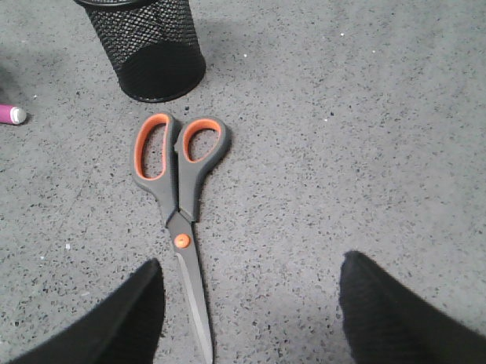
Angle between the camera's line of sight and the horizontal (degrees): 55
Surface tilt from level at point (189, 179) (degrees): 4
